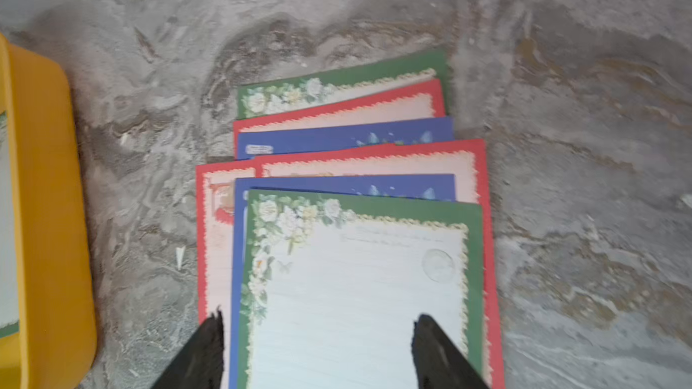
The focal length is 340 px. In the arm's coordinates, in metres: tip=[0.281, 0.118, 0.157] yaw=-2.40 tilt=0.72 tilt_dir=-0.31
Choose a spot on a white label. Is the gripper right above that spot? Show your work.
White label: at (260, 148)
Spot straight below the gripper: (407, 258)
Offset right in the image ≈ -0.117 m
Offset up in the image ≈ 0.075 m
Image right, in the arm's axes = (cos(yaw), sin(yaw)) = (cos(-2.40), sin(-2.40)) = (-0.737, -0.675)
Image up, in the arm's axes = (-sin(yaw), cos(yaw)) = (0.675, -0.737)
Move = offset right × image right + offset up × image up = -0.117 × (-0.737, -0.675) + 0.075 × (0.675, -0.737) = (0.137, 0.024) m
New position = tip + move = (0.281, 0.118) + (0.137, 0.024) = (0.418, 0.142) m
Distance to move = √(0.137² + 0.024²) = 0.139 m
Lined up (within 0.02 m)? 0.139 ≥ 0.02, so no
